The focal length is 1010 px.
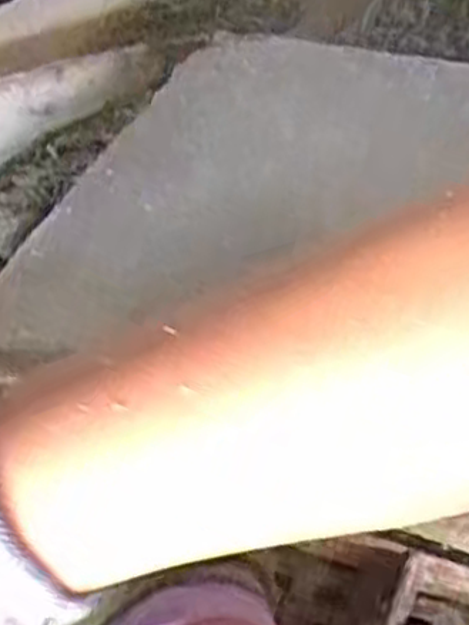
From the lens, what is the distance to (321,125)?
54.1 centimetres

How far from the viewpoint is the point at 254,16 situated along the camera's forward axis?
746 mm

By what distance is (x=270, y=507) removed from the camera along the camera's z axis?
0.677 ft

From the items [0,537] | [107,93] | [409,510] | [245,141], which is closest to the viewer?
[0,537]

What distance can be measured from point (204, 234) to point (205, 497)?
11.50 inches

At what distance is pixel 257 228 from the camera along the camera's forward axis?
1.598 ft

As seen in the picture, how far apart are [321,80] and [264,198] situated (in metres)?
0.10

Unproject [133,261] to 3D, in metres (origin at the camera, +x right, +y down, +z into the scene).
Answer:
(-0.046, -0.023, 0.465)

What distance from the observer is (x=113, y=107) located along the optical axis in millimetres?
660

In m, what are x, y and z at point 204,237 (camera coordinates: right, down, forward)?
(-0.014, -0.035, 0.484)

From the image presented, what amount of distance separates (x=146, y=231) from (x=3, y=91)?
17.2 cm

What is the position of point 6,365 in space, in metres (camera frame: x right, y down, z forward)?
(-0.094, 0.022, 0.414)

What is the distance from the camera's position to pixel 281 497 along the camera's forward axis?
0.21 metres

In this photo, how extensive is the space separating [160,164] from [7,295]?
0.12 m

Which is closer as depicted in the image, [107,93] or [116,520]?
[116,520]

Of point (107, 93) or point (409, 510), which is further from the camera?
point (107, 93)

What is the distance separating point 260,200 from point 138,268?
79mm

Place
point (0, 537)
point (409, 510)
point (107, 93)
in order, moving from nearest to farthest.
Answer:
1. point (0, 537)
2. point (409, 510)
3. point (107, 93)

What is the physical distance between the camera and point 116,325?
0.43 meters

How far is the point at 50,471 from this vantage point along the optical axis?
19.2 centimetres

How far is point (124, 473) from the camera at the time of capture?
197 millimetres

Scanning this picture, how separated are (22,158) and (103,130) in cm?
5.6
